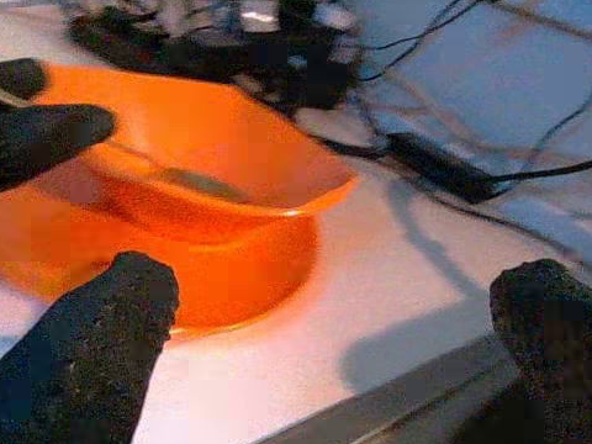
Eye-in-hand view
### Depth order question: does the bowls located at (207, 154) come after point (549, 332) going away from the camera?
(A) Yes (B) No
A

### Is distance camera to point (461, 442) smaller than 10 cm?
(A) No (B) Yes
A

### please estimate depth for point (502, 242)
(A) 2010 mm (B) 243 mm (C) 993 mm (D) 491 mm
D

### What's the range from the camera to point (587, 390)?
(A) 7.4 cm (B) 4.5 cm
A

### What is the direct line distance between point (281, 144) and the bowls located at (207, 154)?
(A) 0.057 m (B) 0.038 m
A

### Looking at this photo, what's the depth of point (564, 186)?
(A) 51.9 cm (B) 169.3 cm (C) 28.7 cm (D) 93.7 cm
A

